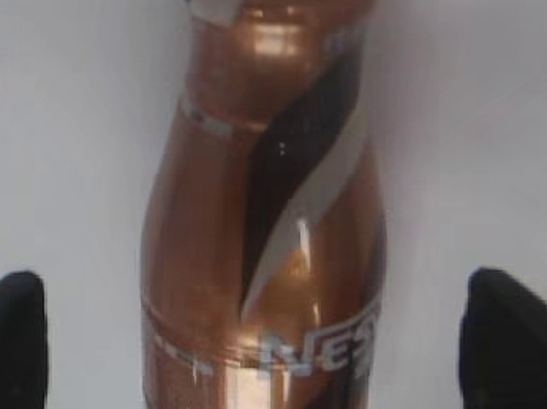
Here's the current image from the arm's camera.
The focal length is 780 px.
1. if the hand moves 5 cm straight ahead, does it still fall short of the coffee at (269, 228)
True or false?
False
